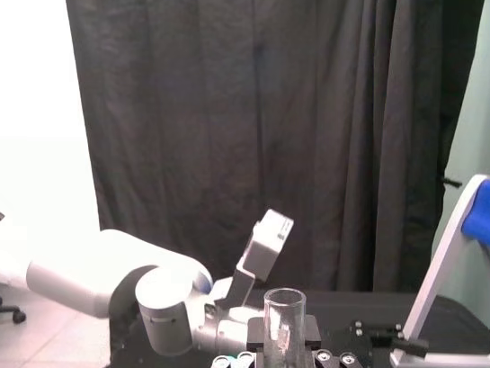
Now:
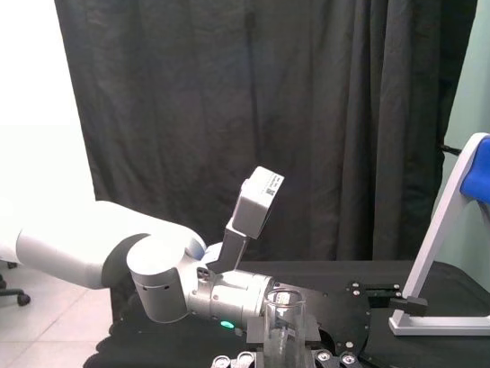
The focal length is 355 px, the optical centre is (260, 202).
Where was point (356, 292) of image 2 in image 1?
[359, 332]
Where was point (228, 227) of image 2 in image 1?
[238, 267]
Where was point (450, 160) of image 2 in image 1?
[451, 193]
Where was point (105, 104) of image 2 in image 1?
[113, 127]
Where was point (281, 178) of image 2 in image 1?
[291, 223]
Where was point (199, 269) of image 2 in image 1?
[206, 305]
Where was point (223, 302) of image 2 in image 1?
[228, 338]
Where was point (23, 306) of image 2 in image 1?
[18, 324]
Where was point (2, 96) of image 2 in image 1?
[11, 114]
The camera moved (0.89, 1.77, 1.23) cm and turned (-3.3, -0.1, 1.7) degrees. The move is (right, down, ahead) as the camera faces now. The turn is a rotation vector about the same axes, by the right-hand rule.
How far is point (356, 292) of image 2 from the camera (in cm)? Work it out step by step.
In image 1: (359, 332)
Lens distortion: small
Without the rotation = (359, 332) rotated by (3.3, 0.1, -1.7) degrees = (361, 306)
Shift in y = 306 - 292 = 14 px
Pixels from centre = 306 - 202 = 104 px
Depth = (focal length * move down - pixels from centre * move ahead) / shift = (355 * 1.77 - 104 * 1.23) / 14 = (628.35 - 127.92) / 14 = 500.43 / 14 = 35.7 cm
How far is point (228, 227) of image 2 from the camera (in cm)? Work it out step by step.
In image 1: (238, 267)
Lens distortion: small
Without the rotation = (238, 267) rotated by (3.3, 0.1, -1.7) degrees = (240, 247)
Shift in y = 247 - 227 = 20 px
Pixels from centre = 247 - 202 = 45 px
Depth = (focal length * move down - pixels from centre * move ahead) / shift = (355 * 1.77 - 45 * 1.23) / 20 = (628.35 - 55.35) / 20 = 573 / 20 = 28.6 cm
